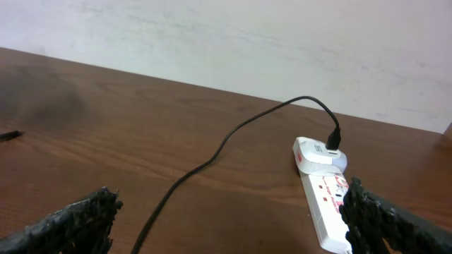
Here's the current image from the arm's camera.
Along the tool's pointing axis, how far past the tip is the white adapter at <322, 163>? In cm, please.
20.5 cm

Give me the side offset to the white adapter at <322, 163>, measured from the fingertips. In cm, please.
right by 14.0 cm

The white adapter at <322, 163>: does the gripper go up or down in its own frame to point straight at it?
down

